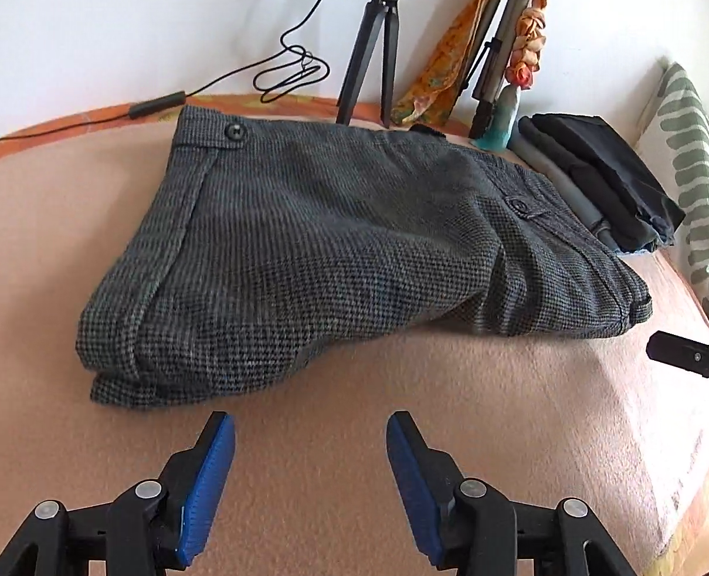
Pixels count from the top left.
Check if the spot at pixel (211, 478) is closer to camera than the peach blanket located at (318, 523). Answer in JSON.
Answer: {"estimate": true}
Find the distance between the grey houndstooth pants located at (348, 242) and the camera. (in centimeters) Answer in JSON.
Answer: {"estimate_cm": 18.8}
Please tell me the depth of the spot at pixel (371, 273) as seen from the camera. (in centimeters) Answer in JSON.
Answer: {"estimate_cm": 17.5}
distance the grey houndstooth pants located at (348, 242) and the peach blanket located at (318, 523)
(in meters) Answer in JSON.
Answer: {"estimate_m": 0.136}
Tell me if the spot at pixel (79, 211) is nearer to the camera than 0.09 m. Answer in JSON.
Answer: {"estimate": false}
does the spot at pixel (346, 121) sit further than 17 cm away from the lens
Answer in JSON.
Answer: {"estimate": true}
